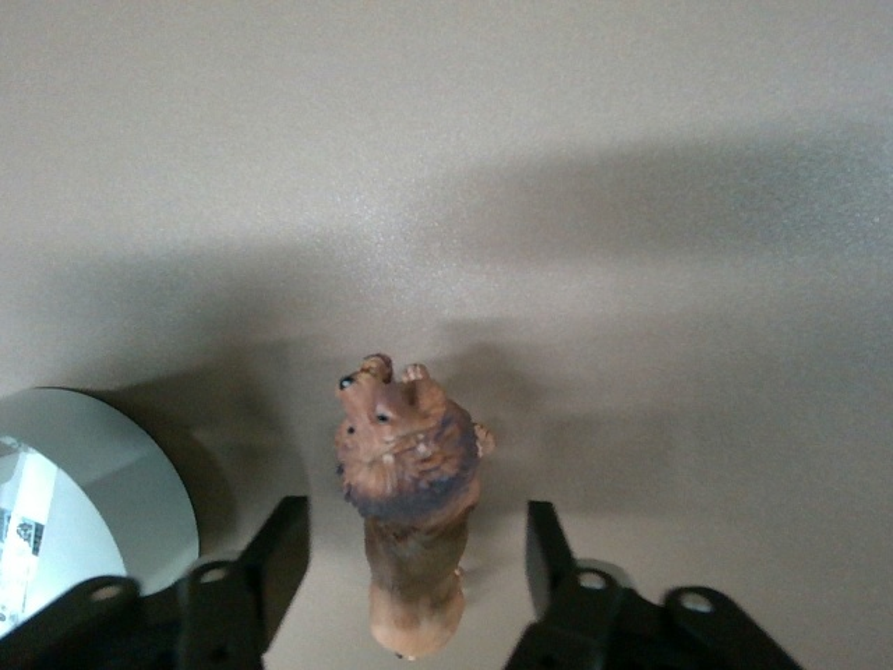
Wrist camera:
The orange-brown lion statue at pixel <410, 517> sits 5.4 cm from the gripper's fingertips.
